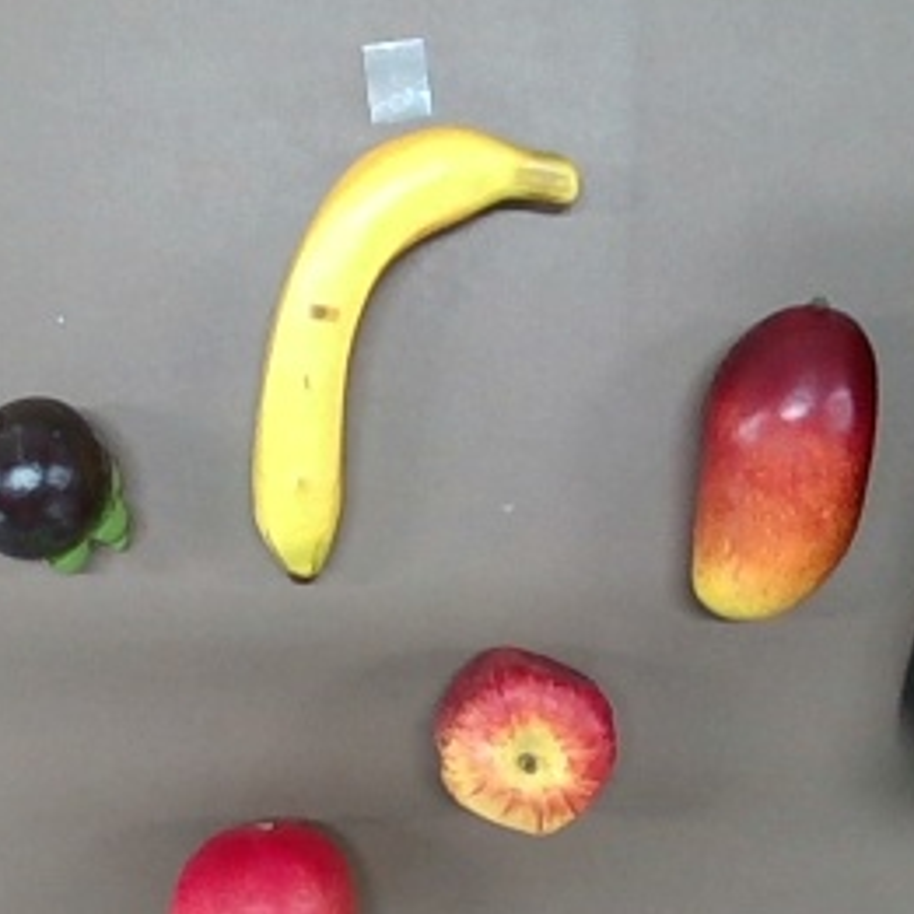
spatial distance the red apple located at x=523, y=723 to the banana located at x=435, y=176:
20.5 cm.
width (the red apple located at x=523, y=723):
6.8 cm.
